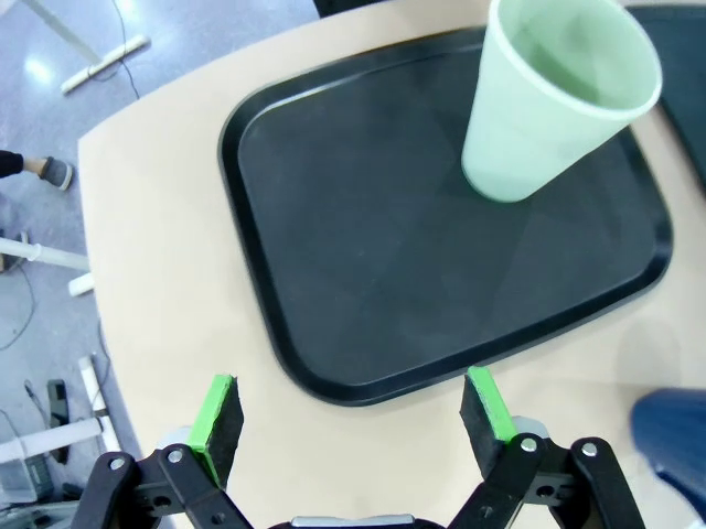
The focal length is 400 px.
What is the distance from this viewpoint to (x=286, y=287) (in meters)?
0.29

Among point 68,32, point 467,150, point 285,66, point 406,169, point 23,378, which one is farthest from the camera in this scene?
point 23,378

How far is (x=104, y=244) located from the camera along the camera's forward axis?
32.0cm

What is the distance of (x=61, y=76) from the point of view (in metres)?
1.46

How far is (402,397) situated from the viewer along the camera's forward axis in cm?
28.1

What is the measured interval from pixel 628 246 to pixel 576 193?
0.209 feet

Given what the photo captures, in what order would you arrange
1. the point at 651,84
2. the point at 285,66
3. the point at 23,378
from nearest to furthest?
1. the point at 651,84
2. the point at 285,66
3. the point at 23,378

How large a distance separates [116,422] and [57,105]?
148.8 cm

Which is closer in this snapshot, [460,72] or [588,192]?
[588,192]

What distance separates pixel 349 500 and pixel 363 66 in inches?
13.94

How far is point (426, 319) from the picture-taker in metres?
0.28

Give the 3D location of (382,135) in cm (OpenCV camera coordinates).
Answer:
(2.4, -10.9, 30.4)

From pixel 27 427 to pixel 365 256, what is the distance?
6.044ft

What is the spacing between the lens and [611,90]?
0.18m

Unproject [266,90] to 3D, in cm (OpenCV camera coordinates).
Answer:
(-7.2, -15.3, 30.8)

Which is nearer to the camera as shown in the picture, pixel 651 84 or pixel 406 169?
pixel 651 84

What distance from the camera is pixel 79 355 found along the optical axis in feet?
4.04

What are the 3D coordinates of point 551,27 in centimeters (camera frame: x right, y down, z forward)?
(11.2, -13.8, 17.5)

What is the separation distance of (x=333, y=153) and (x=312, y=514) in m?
0.29

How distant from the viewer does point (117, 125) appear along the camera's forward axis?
337 mm

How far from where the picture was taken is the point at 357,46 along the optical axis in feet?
1.06

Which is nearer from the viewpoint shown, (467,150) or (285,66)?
(467,150)

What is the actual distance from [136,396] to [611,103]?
1.343 feet
